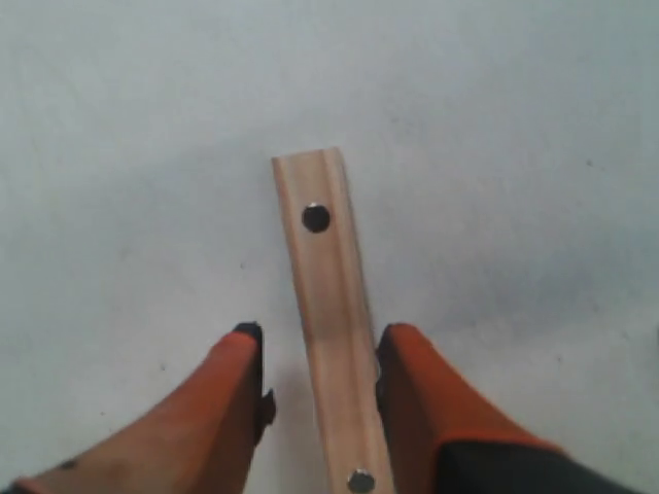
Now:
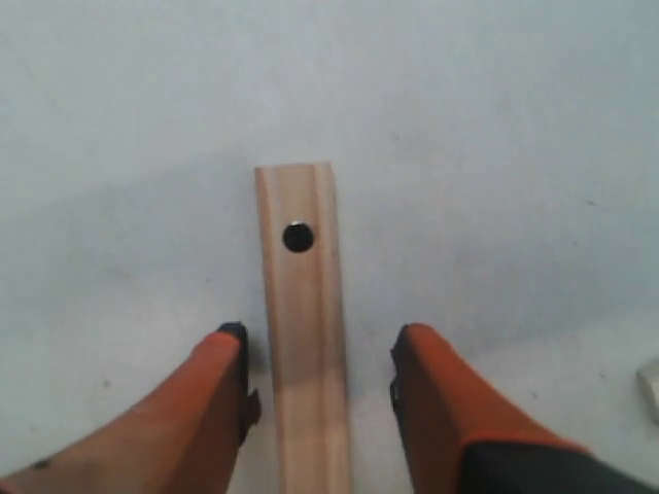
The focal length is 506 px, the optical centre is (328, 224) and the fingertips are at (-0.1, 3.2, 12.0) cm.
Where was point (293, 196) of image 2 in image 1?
[308, 181]
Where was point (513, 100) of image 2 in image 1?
[501, 75]
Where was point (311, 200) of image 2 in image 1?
[324, 184]
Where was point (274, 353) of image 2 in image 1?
[306, 328]
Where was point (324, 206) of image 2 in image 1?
[337, 189]
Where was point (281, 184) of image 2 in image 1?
[296, 171]
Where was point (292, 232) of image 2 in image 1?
[310, 213]
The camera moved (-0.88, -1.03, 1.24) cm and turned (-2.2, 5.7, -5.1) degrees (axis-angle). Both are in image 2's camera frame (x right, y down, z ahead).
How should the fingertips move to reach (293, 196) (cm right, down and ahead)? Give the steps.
Match in image 1: (308, 181)
Lens distortion: small
With the camera's turn undone = (308, 181) rotated by (2.2, -5.7, 5.1) degrees = (262, 157)
Shift in y = 157 - 196 = -39 px
Pixels from centre = 157 - 224 = -67 px
Depth = (focal length · move down - pixels from centre · move ahead) / shift = (506 · (-1.03) - (-67) · 1.24) / (-39) = (-521.18 - (-83.08)) / (-39) = -438.1 / (-39) = 11.2 cm
Right of the camera = (x - centre x) · depth / focal length = (293 - 328) · 11.2 / 506 = -0.8 cm
Down from the camera = (y - centre y) · depth / focal length = (196 - 224) · 11.2 / 506 = -0.6 cm
Offset = (right, down, depth) - fingertips = (-0.8, -0.6, 11.2) - (-0.1, 3.2, 12.0) = (-0.7, -3.8, -0.8) cm
Between the fingers? no
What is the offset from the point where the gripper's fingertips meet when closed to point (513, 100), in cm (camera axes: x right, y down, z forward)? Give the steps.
Match in image 1: (501, 75)
Lens distortion: small
With the camera's turn undone = (501, 75) rotated by (2.2, -5.7, 5.1) degrees = (461, 72)
Shift in x = 461 - 513 = -52 px
Pixels from centre = 461 - 328 = 133 px
Depth = (focal length · move right - pixels from centre · move ahead) / shift = (506 · (-0.88) - 133 · 1.24) / (-52) = (-445.28 - 164.92) / (-52) = -610.2 / (-52) = 11.7 cm
Right of the camera = (x - centre x) · depth / focal length = (513 - 328) · 11.7 / 506 = 4.3 cm
Down from the camera = (y - centre y) · depth / focal length = (100 - 224) · 11.7 / 506 = -2.9 cm
Offset = (right, down, depth) - fingertips = (4.3, -2.9, 11.7) - (-0.1, 3.2, 12.0) = (4.4, -6.1, -0.3) cm
Between the fingers? no
